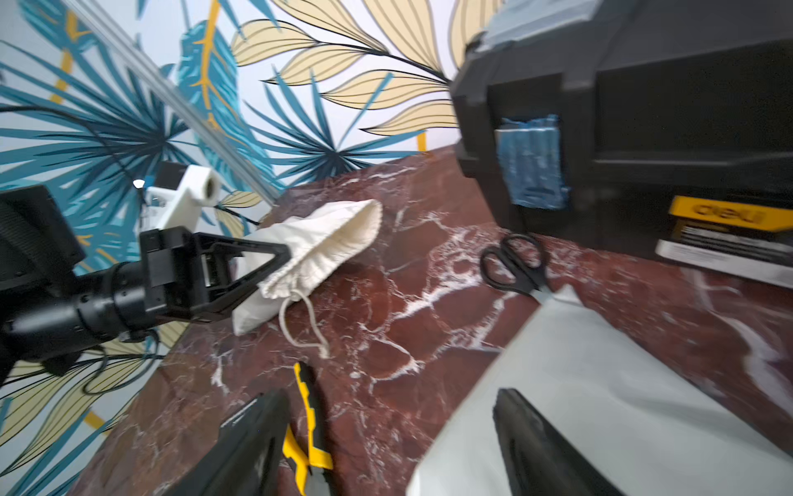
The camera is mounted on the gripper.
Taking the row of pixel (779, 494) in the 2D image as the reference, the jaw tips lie above it.
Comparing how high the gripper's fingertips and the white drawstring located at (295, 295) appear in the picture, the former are lower.
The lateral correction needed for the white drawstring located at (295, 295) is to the left.
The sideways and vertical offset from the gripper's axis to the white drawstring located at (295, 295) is 96 millimetres left and 80 millimetres down.
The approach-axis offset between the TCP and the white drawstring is 165 millimetres.
